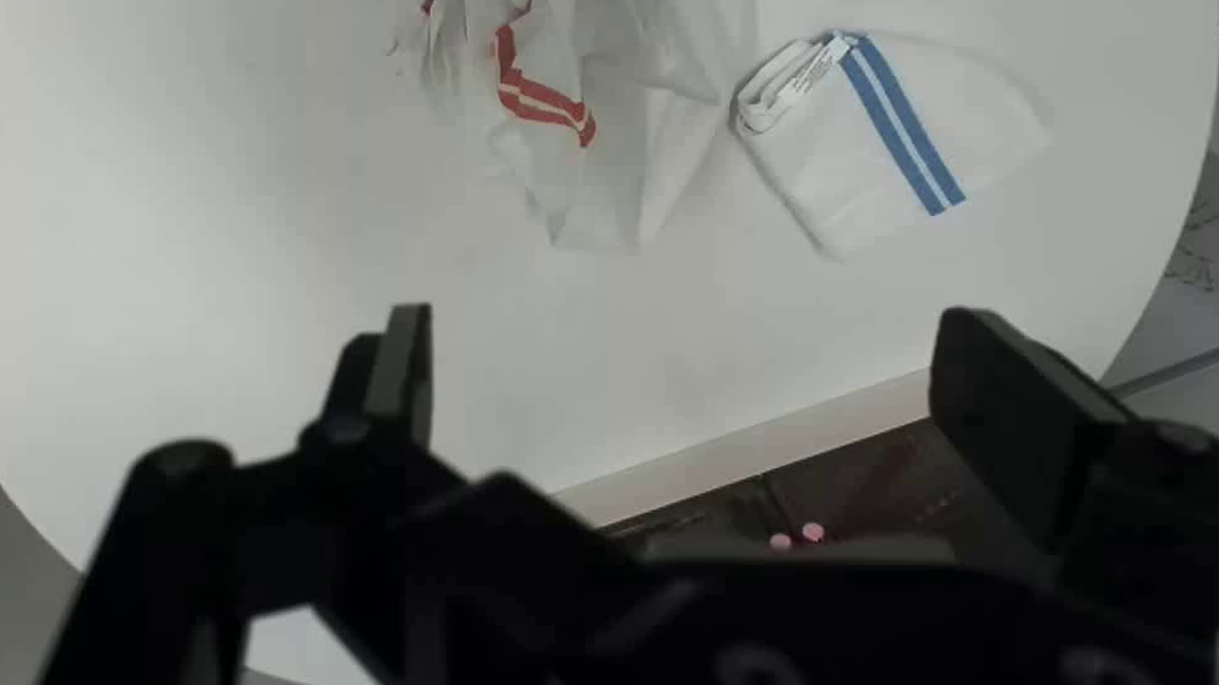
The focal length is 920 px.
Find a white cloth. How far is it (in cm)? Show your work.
Location: (885, 125)
Opposite edges: (773, 188), (976, 60)
Apparent span = √((976 - 773)² + (188 - 60)²) = 240 px
Physical span ≈ 16.2 cm
Distance from the camera = focal length × physical span / apparent span = 920 × 16.2 / 240 = 62.1 cm
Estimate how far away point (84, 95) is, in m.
0.553
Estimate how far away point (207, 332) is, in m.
0.649
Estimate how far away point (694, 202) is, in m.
0.659
